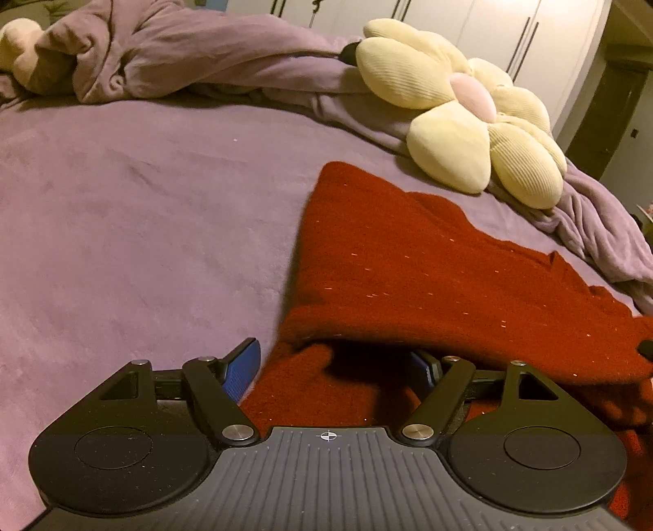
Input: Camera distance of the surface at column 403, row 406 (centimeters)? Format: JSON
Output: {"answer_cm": 13.8}
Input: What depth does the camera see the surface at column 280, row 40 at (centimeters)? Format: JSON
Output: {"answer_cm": 40.3}
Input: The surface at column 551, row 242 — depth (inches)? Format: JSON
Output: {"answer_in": 16.6}
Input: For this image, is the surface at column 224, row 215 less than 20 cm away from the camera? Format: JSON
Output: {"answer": false}
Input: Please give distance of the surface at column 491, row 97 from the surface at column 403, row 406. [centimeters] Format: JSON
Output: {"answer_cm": 69.1}
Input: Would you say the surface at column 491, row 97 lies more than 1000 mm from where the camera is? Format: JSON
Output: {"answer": false}
